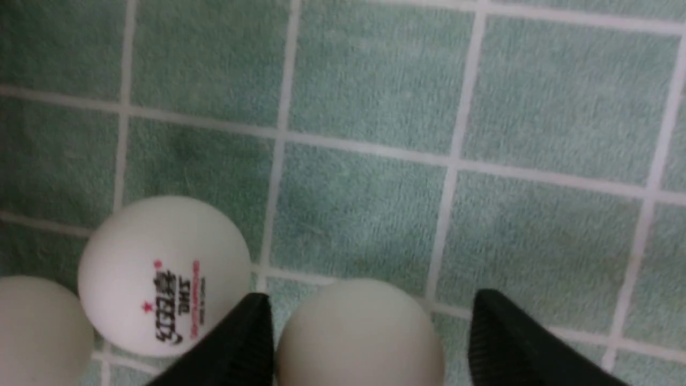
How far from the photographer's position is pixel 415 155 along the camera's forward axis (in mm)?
129

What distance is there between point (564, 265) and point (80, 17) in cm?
15.1

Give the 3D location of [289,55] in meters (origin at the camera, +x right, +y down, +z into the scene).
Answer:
(-0.017, -0.040, 0.131)

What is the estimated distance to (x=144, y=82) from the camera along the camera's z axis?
0.458 ft

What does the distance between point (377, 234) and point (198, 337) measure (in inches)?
2.05

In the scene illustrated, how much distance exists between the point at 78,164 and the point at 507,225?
12.5cm

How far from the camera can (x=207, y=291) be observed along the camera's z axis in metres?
0.110

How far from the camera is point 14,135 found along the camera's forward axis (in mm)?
149

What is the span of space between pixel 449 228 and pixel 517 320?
0.037m

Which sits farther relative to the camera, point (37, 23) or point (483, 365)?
point (37, 23)

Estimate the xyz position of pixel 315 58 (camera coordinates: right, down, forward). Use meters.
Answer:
(-0.010, -0.038, 0.130)

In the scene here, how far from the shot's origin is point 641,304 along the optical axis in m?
0.124

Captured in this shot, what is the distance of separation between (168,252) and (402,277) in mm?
61

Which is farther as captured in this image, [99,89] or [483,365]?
[99,89]

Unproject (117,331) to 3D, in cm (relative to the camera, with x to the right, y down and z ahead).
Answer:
(-5.3, 2.9, 10.9)

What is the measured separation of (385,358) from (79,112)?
114 mm

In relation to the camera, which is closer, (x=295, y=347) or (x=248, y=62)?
(x=295, y=347)

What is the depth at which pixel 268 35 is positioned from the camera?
132mm

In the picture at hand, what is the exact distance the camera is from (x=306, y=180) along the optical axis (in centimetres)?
13.5

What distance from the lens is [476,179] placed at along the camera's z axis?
0.416ft

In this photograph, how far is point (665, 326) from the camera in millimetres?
123
